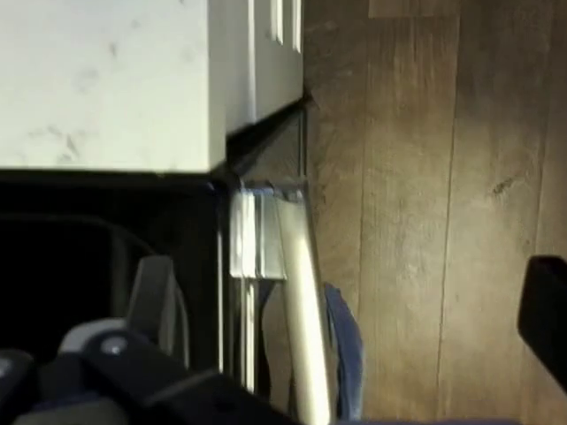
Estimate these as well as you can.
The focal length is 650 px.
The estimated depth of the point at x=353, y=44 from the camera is 115.9 cm.
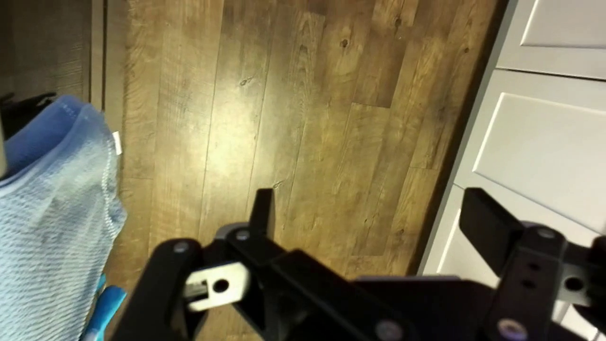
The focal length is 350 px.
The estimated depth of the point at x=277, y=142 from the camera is 118.6 cm.
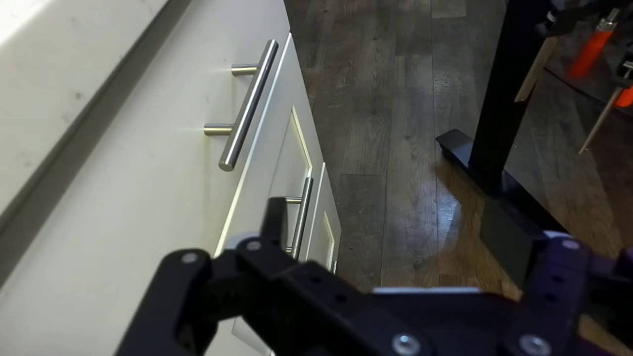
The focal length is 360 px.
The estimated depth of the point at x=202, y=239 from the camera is 29.3 cm.
